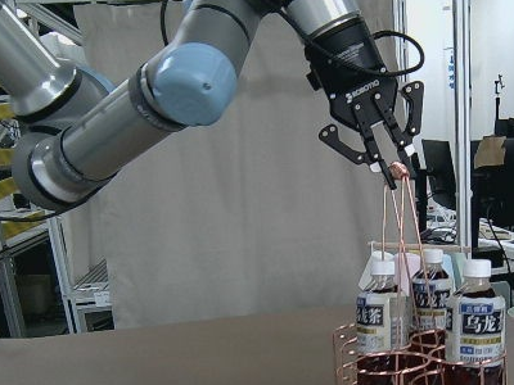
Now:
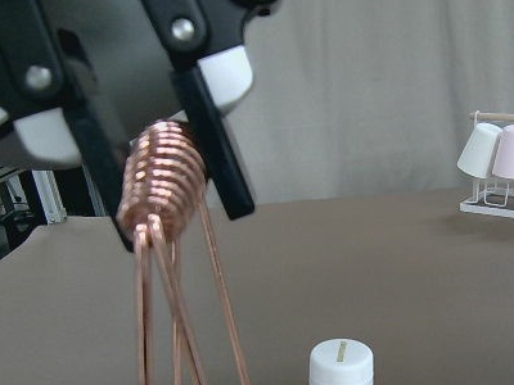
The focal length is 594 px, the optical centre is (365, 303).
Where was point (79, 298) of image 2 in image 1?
out of view
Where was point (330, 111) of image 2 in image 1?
[248, 235]
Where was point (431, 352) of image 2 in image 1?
out of view
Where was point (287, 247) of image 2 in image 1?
[212, 360]
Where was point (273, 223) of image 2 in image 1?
[198, 340]
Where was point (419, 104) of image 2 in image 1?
[328, 229]
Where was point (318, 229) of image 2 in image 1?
[239, 343]
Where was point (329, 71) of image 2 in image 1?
[247, 202]
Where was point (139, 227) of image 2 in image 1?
moved
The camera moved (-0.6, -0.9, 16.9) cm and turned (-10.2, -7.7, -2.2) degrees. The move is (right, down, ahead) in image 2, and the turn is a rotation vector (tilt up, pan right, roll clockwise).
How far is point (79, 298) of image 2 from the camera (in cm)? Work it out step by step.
Match in image 1: out of view, so can't triangulate
Depth ~ 92.0 cm
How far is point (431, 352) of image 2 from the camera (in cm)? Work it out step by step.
Match in image 1: out of view, so can't triangulate
Depth ~ 69.3 cm
